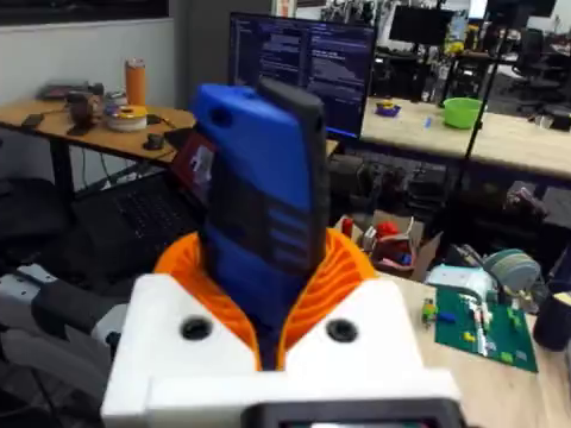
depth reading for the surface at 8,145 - 2.26 meters
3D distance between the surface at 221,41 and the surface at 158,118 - 1.49 meters
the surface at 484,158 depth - 2.01 meters
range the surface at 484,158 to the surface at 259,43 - 1.13 meters
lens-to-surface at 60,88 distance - 2.27 meters
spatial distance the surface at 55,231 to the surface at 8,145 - 0.94 meters
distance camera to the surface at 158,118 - 2.02 meters
